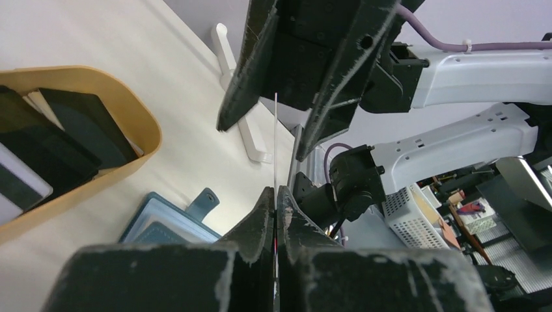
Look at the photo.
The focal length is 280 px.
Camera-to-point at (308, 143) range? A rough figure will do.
Around 15cm
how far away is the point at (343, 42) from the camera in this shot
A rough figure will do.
Around 17cm
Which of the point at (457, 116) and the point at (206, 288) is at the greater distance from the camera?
The point at (457, 116)
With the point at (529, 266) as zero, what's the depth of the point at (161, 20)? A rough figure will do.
Around -275cm
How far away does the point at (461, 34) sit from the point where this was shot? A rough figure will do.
Around 58cm
